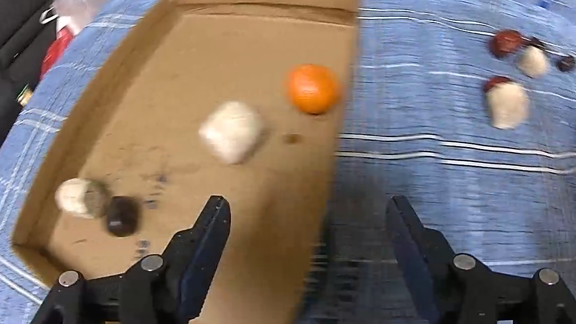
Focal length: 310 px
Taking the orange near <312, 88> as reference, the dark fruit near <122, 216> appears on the left side in the photo.
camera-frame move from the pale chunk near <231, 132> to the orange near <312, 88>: 5 cm right, 3 cm up and 2 cm forward
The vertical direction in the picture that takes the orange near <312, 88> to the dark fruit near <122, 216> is down.
